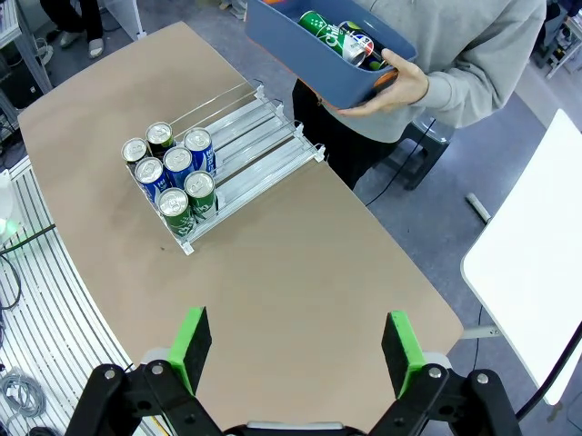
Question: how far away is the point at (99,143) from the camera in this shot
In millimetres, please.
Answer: 684

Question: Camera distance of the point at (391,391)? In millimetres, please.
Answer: 598

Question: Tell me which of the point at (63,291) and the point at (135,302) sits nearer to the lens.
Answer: point at (135,302)

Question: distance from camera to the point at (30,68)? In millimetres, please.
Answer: 1223

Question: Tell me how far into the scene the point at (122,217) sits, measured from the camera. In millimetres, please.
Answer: 637

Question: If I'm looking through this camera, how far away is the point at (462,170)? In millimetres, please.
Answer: 1936

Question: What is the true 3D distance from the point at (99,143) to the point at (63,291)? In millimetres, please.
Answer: 385

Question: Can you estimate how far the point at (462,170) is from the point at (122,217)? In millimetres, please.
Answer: 2009

